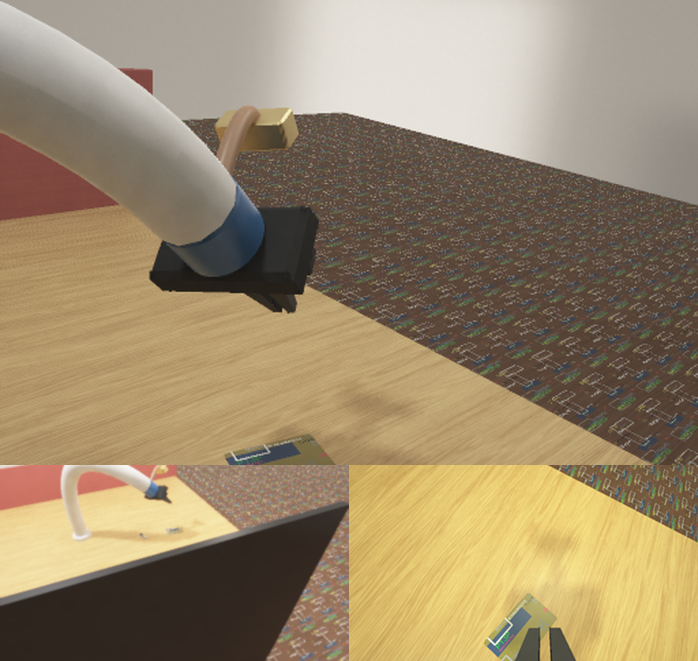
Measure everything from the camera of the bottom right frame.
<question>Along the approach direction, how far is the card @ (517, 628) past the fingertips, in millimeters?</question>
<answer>112 millimeters.</answer>
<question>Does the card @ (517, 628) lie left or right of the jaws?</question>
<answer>Left.</answer>
